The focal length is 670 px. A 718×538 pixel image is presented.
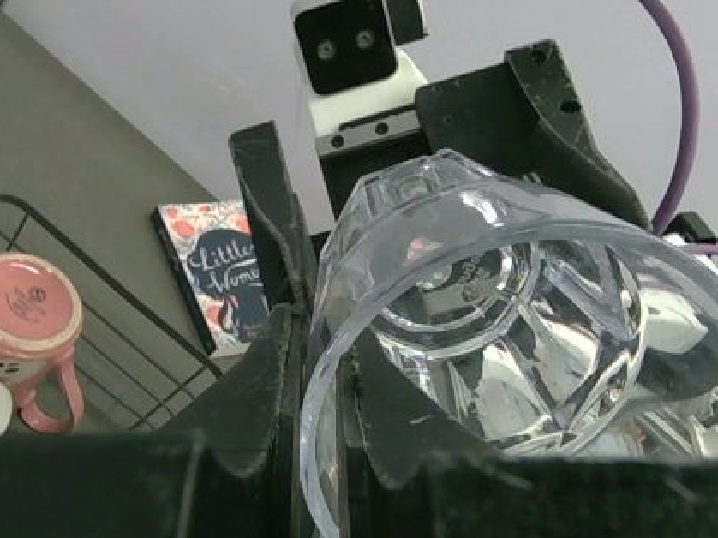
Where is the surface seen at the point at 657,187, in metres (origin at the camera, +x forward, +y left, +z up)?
(0.814, -0.354, 0.098)

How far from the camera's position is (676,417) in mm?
145

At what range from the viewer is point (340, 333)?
116 mm

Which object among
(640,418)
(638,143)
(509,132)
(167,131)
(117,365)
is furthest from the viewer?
(167,131)

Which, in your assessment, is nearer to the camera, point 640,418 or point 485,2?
point 640,418

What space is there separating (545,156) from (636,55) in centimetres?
57.9

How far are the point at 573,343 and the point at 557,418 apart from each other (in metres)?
0.018

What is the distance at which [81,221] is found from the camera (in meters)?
0.713

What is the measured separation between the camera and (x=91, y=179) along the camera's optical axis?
30.02 inches

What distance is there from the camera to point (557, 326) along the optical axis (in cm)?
17.1

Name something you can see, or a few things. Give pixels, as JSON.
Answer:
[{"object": "glass", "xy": [530, 317]}]

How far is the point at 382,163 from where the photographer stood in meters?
0.299

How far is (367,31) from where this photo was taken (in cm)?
29.4

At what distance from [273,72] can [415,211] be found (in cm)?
75.1

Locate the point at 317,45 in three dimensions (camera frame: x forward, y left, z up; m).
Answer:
(0.294, 0.019, 0.100)

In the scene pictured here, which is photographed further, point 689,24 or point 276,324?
point 689,24

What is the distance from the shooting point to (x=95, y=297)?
2.182 ft

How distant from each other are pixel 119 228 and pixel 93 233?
36 mm
